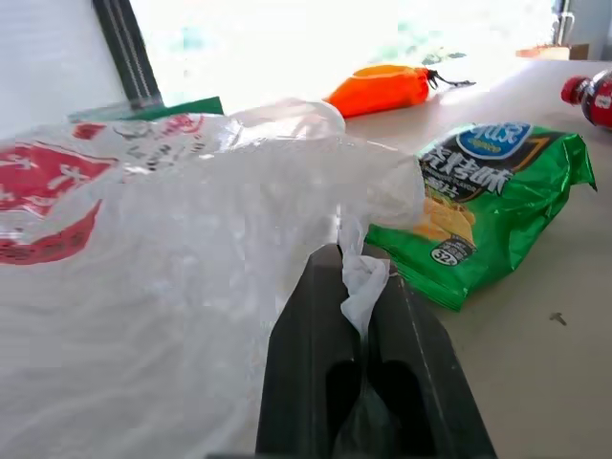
**Question:** What depth does the camera see point (446, 346) at, in inches? Number only.
**Answer:** 2.4

**Question:** hey which is further back, point (468, 258) or point (337, 86)
**Answer:** point (337, 86)

**Question:** Less than 2 inches from the camera: is that where point (351, 239) is?
**Answer:** nope

**Question:** Next, the distance between point (468, 258) and point (351, 239). I need it in inches. Number only.
**Answer:** 5.2

**Question:** distance camera point (535, 157)
I need it in inches. Number only.
**Answer:** 9.6

**Question:** What's the distance to point (572, 321) from the camera position, in inches? Number only.
**Answer:** 7.1

**Question:** Let me check the distance from point (535, 157) to point (337, 86). I need it in inches. Number only.
**Answer:** 14.0

